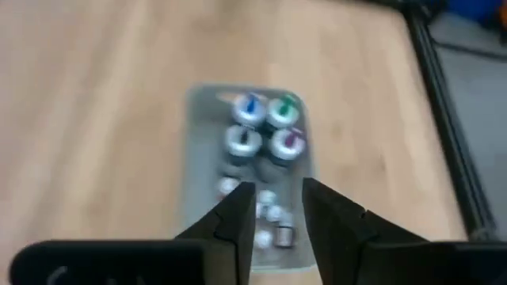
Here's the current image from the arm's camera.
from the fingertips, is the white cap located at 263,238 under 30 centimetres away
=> yes
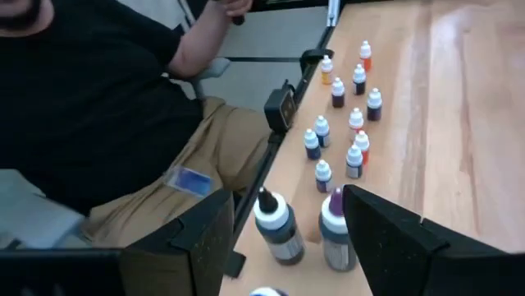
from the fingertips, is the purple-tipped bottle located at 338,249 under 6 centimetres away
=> no
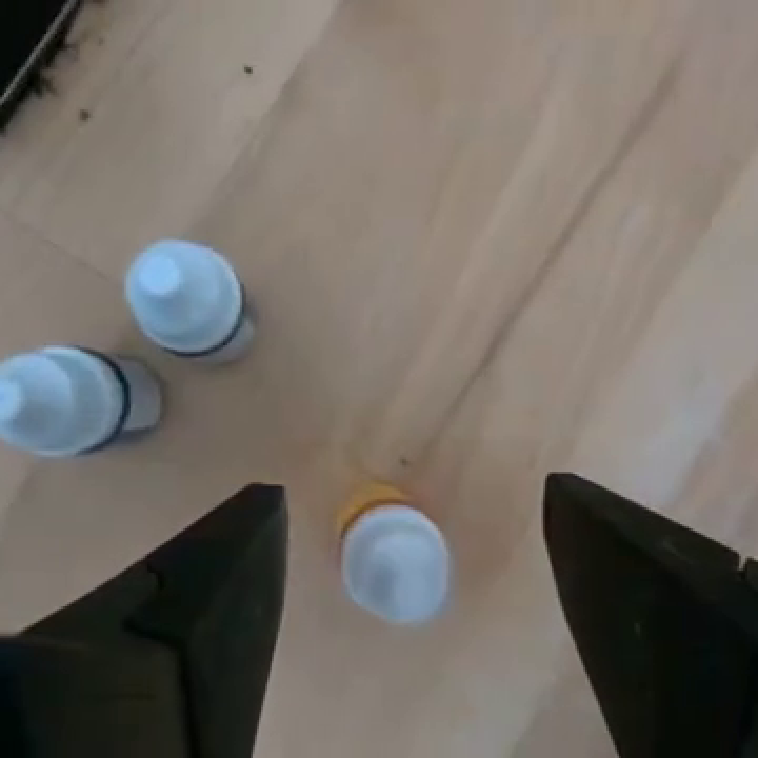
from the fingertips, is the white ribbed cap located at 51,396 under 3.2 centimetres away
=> no
